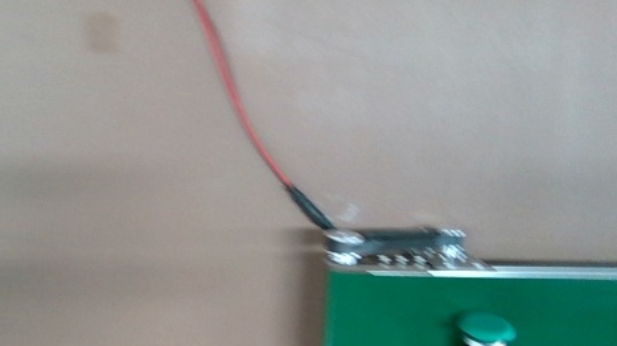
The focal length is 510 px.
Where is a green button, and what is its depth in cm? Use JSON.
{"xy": [484, 326], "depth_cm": 40.9}
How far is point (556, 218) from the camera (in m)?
0.470
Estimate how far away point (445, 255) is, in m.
0.431
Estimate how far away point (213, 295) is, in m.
0.469
